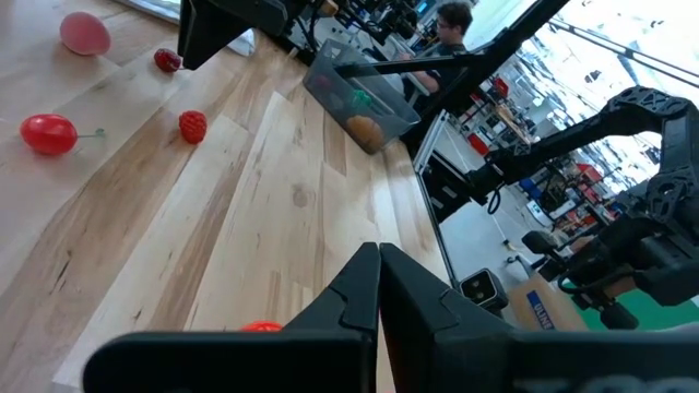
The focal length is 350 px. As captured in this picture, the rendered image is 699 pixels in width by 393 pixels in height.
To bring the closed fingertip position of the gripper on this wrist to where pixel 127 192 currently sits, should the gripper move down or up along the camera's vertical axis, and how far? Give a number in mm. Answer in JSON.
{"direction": "up", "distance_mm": 24}

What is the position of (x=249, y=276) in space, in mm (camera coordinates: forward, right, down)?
(260, -75, 57)

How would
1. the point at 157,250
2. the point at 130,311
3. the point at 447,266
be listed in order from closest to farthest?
the point at 130,311, the point at 157,250, the point at 447,266

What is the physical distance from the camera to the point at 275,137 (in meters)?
0.424

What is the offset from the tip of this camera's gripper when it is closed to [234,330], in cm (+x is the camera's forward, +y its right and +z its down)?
(11.4, -8.5, 6.4)

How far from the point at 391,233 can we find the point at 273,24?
0.945ft

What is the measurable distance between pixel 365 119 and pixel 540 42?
16.535 feet

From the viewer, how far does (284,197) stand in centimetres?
35.5

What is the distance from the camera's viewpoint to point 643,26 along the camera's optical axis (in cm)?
386.5

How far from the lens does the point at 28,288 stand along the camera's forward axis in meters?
0.165

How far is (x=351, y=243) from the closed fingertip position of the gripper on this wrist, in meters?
0.276

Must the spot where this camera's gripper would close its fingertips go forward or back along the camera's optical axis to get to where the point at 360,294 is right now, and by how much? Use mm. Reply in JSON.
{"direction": "back", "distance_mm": 38}

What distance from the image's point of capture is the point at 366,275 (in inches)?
3.19

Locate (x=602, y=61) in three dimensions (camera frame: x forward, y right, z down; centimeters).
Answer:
(421.6, 301.9, -166.2)

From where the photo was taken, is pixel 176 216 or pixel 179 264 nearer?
pixel 179 264

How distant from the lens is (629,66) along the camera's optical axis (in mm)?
4020

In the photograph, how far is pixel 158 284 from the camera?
8.22 inches

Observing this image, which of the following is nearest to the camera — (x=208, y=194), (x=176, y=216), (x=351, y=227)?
(x=176, y=216)

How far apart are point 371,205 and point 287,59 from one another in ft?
1.105

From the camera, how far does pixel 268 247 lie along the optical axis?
293 millimetres

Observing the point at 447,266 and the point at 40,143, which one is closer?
the point at 40,143

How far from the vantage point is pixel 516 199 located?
5.138 m

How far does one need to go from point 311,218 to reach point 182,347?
329 millimetres

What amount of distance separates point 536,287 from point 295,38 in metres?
3.339

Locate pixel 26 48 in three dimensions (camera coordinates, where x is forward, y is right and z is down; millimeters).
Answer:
(255, -236, -110)

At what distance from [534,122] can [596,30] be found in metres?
1.222

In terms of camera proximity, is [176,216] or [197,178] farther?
[197,178]
